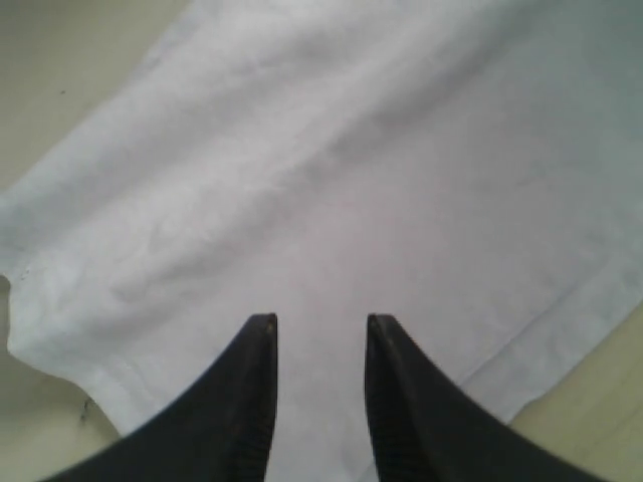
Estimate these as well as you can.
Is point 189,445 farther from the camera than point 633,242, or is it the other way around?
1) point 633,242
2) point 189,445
1)
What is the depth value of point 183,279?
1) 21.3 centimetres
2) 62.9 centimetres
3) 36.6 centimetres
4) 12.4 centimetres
1)
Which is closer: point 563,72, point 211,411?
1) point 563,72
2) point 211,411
2)
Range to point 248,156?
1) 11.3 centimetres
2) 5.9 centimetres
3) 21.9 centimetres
3)
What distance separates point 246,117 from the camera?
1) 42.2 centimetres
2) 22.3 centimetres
2)
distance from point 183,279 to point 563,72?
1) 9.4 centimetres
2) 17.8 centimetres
2)
